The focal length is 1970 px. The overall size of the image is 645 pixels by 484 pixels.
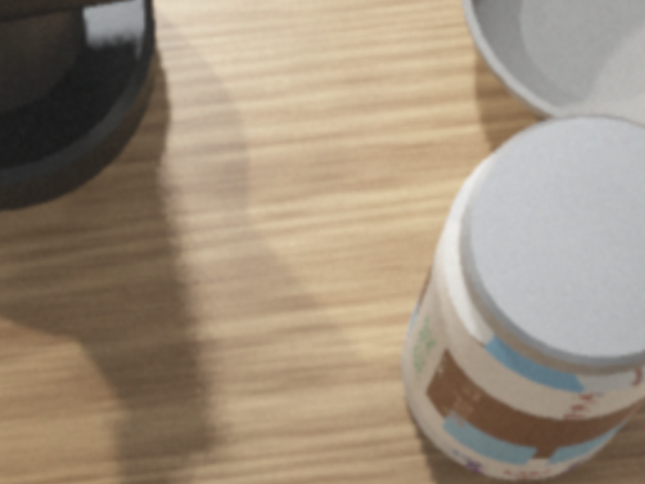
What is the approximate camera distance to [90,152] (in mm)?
672

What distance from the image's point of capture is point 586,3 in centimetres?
72.8

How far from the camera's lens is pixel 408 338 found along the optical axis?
2.155ft

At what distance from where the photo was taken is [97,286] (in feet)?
2.255

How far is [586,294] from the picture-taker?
1.777ft

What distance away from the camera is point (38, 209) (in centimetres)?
69.5

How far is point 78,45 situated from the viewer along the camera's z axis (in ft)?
2.216
